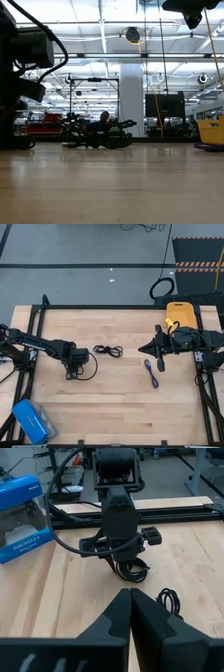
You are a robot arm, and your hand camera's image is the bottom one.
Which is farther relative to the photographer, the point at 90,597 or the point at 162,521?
the point at 162,521

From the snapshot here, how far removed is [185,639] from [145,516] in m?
0.632

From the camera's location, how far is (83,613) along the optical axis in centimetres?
41.2

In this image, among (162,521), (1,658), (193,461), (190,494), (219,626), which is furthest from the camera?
(193,461)

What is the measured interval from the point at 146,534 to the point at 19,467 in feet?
13.135

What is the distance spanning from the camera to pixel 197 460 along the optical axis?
255.1 cm

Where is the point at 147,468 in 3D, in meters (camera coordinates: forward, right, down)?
(3.485, 0.603, -1.574)

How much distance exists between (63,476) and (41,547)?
228.4 centimetres

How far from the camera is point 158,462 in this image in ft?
12.211

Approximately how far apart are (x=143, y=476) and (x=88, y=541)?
3080 millimetres

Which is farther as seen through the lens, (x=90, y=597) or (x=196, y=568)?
(x=196, y=568)

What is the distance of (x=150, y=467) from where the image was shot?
11.503 ft

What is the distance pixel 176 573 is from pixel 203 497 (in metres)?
0.441

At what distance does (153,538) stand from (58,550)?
0.281 m

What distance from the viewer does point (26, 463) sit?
12.393 ft

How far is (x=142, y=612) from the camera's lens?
7.6cm

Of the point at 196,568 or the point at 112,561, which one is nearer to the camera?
the point at 112,561

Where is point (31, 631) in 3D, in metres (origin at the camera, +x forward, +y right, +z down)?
(0.387, -0.156, 0.138)

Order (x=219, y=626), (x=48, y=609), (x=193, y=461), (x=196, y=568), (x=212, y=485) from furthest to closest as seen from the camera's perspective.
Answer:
(x=193, y=461) → (x=212, y=485) → (x=196, y=568) → (x=48, y=609) → (x=219, y=626)

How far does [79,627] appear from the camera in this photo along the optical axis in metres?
0.390

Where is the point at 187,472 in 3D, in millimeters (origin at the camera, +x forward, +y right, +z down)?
(3231, 1197, -1388)

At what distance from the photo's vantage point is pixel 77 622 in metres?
0.399

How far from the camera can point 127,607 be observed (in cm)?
7.9
